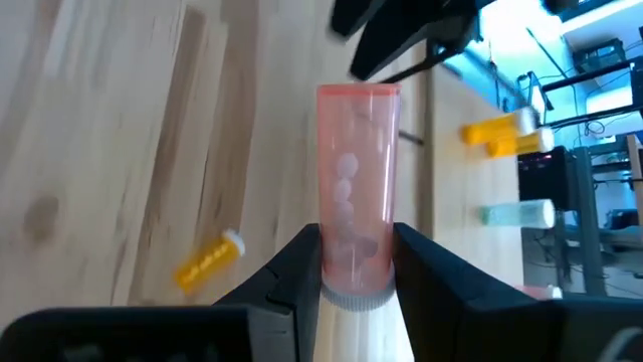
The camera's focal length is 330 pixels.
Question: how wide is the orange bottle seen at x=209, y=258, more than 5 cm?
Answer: no

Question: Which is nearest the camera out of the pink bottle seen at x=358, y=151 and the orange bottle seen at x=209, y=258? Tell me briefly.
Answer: The pink bottle, by the look of it.

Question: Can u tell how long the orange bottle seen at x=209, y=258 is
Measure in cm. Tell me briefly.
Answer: 6.8 cm.

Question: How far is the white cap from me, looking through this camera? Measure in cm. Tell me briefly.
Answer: Approximately 9.6 cm.

